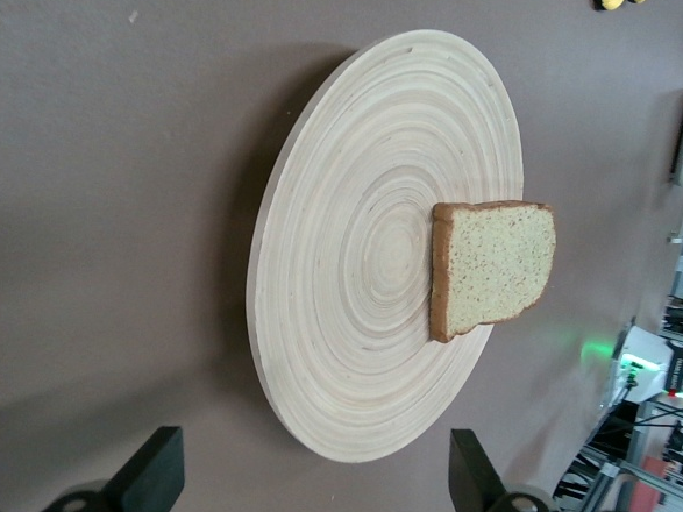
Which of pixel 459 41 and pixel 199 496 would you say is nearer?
pixel 199 496

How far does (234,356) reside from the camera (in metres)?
0.268

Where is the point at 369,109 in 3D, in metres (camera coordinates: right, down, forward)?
(0.016, -0.085, 0.266)

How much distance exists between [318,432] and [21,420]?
15.4cm

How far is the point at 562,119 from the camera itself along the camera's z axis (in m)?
0.555

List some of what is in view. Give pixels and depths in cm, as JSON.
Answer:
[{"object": "plate", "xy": [355, 215], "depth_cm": 29.8}]

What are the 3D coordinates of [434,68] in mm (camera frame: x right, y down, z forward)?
(60, -121, 293)

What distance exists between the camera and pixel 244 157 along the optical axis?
0.246 metres

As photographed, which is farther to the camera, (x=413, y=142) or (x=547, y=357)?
(x=547, y=357)

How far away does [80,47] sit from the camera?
0.181 metres

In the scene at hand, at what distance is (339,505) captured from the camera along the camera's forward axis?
14.92 inches

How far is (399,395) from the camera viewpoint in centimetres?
36.1

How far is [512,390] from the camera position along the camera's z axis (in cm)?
63.3

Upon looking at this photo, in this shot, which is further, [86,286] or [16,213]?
[86,286]

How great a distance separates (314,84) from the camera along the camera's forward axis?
0.272 m

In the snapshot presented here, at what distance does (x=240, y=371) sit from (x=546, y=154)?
1.482 ft

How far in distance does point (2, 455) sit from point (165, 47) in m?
0.190

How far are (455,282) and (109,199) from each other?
0.870ft
